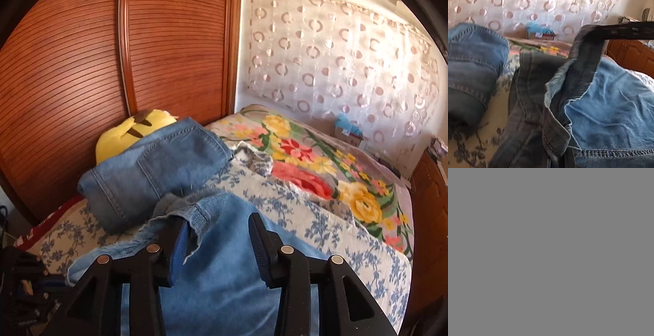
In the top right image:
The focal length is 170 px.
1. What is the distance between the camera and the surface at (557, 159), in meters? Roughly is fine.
0.11 m
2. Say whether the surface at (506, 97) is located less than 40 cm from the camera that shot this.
yes
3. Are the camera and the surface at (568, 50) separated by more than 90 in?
no
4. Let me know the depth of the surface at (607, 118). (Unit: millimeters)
212 mm
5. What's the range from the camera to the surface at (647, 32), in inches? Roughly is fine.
5 in
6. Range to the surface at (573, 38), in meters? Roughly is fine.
2.17 m
